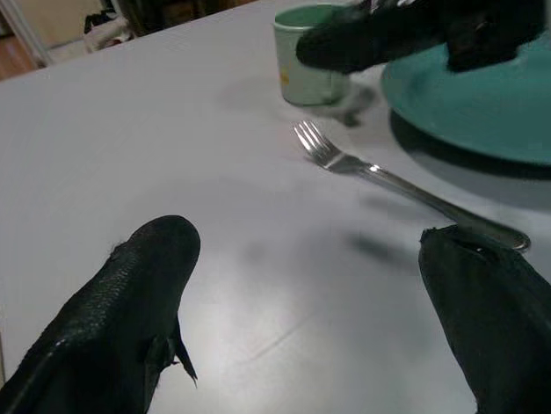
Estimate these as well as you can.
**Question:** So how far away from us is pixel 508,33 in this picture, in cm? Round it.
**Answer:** 14 cm

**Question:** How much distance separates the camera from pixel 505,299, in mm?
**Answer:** 66 mm

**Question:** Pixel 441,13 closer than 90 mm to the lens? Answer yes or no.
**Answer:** no

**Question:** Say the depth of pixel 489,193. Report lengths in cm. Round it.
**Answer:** 24 cm

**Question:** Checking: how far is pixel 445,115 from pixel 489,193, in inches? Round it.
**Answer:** 4 in

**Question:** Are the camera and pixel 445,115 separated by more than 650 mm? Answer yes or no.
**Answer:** no

